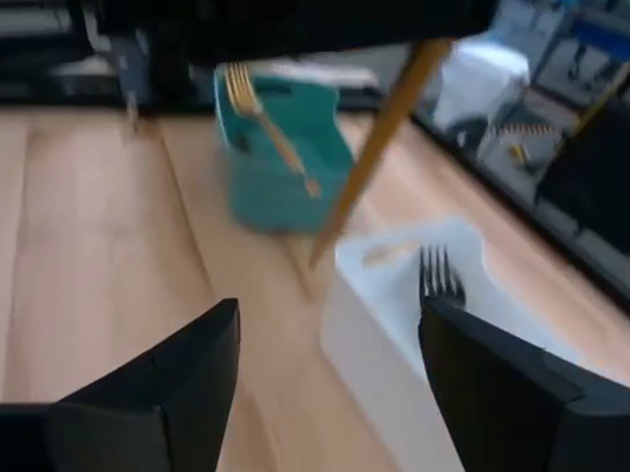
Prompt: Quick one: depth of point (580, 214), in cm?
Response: about 234 cm

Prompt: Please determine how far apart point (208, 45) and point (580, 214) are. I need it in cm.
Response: about 264 cm

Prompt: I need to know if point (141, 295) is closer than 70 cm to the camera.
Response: yes

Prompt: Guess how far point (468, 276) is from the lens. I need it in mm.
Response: about 348 mm

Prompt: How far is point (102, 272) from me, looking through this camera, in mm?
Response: about 322 mm

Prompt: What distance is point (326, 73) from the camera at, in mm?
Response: about 773 mm

